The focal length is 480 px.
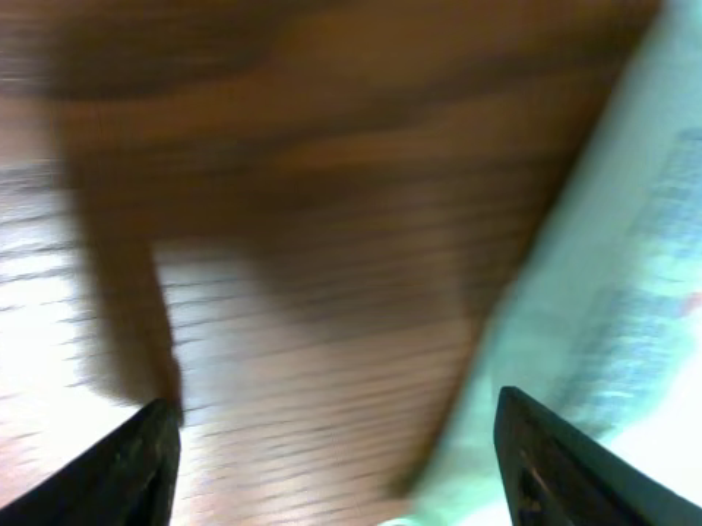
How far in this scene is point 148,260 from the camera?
81mm

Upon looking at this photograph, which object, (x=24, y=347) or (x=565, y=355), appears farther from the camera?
(x=565, y=355)

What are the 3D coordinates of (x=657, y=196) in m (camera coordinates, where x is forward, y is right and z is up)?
(0.104, 0.065, 0.014)

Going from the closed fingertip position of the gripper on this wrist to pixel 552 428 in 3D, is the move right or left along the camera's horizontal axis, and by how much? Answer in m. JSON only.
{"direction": "right", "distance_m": 0.037}

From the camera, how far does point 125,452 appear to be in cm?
7.0

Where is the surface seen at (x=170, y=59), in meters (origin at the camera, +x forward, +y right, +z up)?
(0.069, -0.027, 0.030)

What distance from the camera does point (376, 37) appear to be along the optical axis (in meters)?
0.08

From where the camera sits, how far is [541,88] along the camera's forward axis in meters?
0.09

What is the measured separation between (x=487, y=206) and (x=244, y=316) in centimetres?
5.2

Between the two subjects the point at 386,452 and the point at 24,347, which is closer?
the point at 24,347

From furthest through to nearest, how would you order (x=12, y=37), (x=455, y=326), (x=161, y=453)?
1. (x=455, y=326)
2. (x=161, y=453)
3. (x=12, y=37)

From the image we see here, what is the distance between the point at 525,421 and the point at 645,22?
0.07 meters

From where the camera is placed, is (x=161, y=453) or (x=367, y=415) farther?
(x=367, y=415)

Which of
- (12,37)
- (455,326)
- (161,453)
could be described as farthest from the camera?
(455,326)

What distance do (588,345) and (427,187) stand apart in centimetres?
6.2

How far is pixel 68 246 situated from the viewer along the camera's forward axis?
76 millimetres

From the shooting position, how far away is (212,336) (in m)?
0.09

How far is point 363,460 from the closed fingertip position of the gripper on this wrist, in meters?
0.03

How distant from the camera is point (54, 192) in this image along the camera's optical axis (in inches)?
2.85

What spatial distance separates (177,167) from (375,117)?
0.112 ft

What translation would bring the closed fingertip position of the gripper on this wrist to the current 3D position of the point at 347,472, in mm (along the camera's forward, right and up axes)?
(24, 4, -18)

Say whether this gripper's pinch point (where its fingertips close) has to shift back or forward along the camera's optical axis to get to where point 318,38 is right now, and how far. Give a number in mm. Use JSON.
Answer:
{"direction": "back", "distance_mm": 21}

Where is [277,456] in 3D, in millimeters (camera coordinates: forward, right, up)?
(110, -17, -45)

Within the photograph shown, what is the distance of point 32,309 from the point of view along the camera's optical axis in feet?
0.26

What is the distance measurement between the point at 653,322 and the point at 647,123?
52 mm

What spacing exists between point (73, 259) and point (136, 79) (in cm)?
3.2

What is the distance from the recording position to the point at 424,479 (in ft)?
0.42
